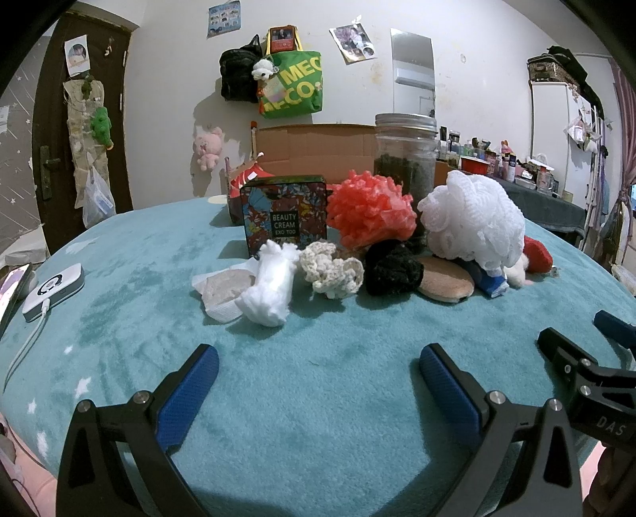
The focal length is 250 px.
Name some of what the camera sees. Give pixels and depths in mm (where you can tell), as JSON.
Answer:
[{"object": "black crocheted scrunchie", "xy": [391, 268], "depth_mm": 137}, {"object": "clear wrapper", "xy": [222, 284]}, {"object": "cream crocheted scrunchie", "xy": [332, 268], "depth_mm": 130}, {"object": "white mesh bath pouf", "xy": [473, 222]}, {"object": "red mesh pouf", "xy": [369, 212]}, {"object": "hanging green tote bag", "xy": [292, 85], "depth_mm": 894}]

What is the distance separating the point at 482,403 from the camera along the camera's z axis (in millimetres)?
58

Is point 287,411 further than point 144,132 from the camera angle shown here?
No

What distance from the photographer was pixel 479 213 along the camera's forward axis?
0.13m

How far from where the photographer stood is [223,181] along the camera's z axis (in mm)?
1287

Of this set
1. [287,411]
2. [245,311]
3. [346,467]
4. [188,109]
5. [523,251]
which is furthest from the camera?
[188,109]

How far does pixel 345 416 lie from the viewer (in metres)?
0.09

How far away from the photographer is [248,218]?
186mm

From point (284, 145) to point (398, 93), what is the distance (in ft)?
3.79

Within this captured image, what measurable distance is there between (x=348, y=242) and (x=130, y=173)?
5.781ft

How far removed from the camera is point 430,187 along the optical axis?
7.25 inches

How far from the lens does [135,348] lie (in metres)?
0.11

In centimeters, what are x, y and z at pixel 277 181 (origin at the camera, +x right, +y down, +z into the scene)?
(-3.3, -7.5, 18.2)

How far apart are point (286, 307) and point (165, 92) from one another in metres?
1.66

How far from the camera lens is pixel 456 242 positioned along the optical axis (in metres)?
0.15

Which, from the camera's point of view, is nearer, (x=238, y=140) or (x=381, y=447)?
(x=381, y=447)

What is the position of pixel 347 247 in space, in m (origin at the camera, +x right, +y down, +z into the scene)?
(0.018, -0.017, 0.150)

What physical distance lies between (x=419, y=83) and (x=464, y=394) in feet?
5.42
